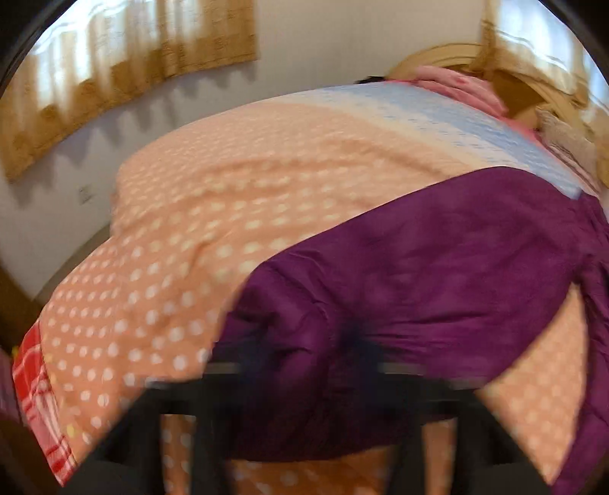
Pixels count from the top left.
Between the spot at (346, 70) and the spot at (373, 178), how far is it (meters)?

I get 2.185 m.

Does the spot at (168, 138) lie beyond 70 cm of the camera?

Nope.

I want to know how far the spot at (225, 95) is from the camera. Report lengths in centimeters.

112.4 cm.

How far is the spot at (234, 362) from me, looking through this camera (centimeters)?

It's about 7.3 cm away.

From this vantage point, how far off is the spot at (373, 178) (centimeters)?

Looks like 20.7 cm.

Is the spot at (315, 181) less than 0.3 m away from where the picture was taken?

Yep.

